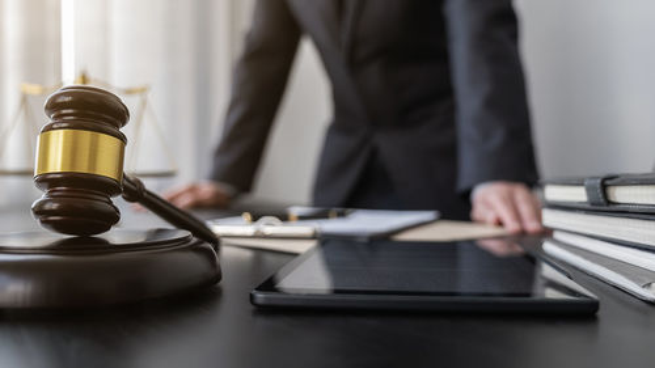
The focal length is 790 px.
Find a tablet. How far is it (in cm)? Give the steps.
Pixel: (423, 278)
Edges: (256, 288), (596, 299)
Span in the image = sqrt((596 - 256)^2 + (299 - 288)^2) = 340 px
Real span ≈ 19.4 cm
Distance from the camera = focal length * real span / span in the image = 790 * 19.4 / 340 = 45.1 cm
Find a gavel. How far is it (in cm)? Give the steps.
Pixel: (92, 168)
Edges: (46, 101), (212, 244)
Span in the image = sqrt((212 - 46)^2 + (244 - 101)^2) = 219 px
Real span ≈ 11.7 cm
Distance from the camera = focal length * real span / span in the image = 790 * 11.7 / 219 = 42.2 cm
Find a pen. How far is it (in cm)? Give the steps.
Pixel: (299, 214)
Edges: (241, 216), (351, 211)
Span in the image = sqrt((351 - 241)^2 + (216 - 211)^2) = 110 px
Real span ≈ 12.7 cm
Distance from the camera = focal length * real span / span in the image = 790 * 12.7 / 110 = 91.2 cm
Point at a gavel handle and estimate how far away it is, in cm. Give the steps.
Pixel: (165, 210)
Edges: (123, 182), (218, 242)
Span in the image = sqrt((218 - 123)^2 + (242 - 182)^2) = 112 px
Real span ≈ 7.3 cm
Distance from the camera = focal length * real span / span in the image = 790 * 7.3 / 112 = 51.5 cm
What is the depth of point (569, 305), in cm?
39.4
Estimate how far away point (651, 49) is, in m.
1.28
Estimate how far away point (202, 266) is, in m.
0.44
